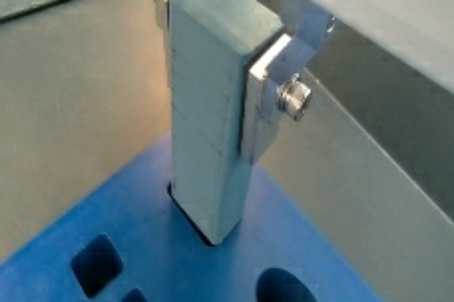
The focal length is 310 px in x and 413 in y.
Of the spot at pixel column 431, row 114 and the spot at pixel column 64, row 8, the spot at pixel column 64, row 8 is lower.
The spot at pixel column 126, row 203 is 4.9 cm above the work surface.
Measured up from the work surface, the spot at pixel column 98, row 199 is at 4.9 cm.
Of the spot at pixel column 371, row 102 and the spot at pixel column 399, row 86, the spot at pixel column 399, row 86 is higher.
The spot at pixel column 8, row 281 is 5.0 cm above the work surface.
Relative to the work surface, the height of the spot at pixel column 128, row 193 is 4.9 cm.
